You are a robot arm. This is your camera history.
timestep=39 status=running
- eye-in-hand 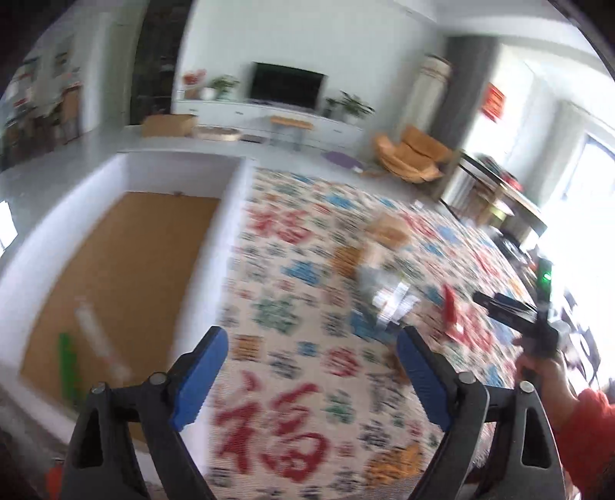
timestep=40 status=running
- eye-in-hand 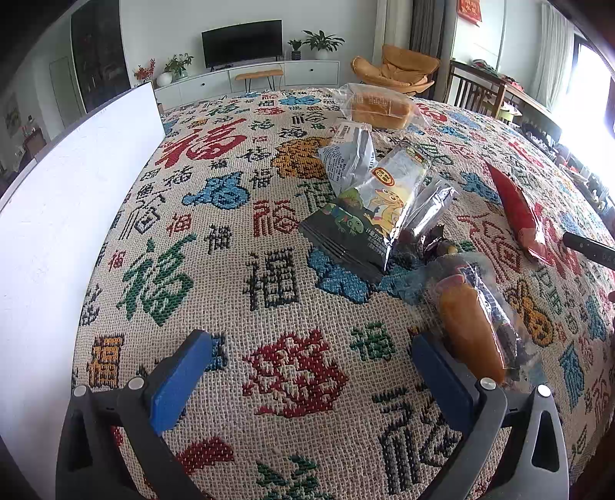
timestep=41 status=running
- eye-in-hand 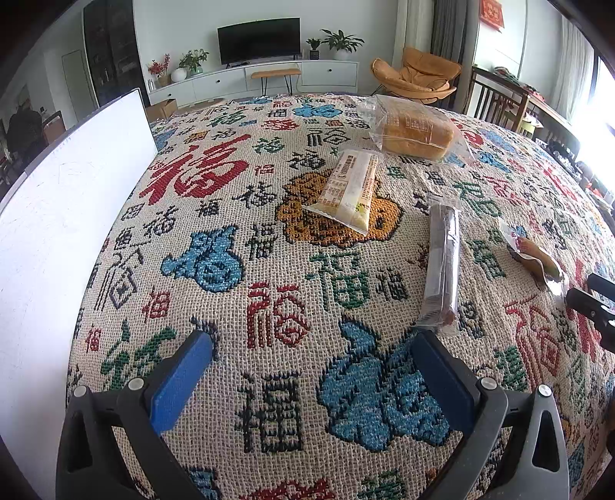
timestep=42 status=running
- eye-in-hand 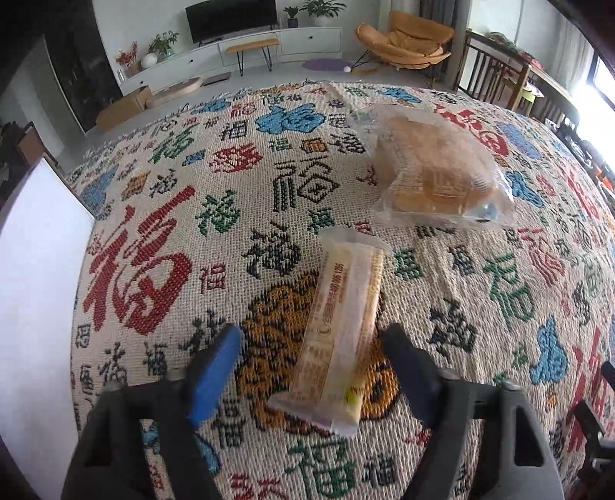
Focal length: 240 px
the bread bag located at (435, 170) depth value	11.0cm.
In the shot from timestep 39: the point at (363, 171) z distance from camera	227.7cm.
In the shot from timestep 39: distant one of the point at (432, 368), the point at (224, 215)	The point at (224, 215).
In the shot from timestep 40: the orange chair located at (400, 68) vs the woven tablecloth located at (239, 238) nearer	The woven tablecloth.
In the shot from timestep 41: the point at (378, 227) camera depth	15.4cm.
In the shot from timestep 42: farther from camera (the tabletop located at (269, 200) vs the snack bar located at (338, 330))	The tabletop.
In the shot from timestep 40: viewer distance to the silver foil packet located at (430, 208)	14.7cm.
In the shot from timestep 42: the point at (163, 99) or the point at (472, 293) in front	The point at (472, 293).
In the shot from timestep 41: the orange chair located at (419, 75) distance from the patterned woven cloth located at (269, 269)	227.1cm.
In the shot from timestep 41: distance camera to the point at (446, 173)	20.3cm.
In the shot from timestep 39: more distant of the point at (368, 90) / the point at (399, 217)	The point at (368, 90).
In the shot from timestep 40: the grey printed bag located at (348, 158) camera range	14.8cm.
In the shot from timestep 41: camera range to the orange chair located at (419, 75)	139.3cm.
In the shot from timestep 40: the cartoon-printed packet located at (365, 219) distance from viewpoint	11.3cm.
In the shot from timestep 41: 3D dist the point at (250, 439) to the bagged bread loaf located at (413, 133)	26.0cm.
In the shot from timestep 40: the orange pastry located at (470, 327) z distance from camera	8.9cm.
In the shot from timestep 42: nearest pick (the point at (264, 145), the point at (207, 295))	The point at (207, 295).
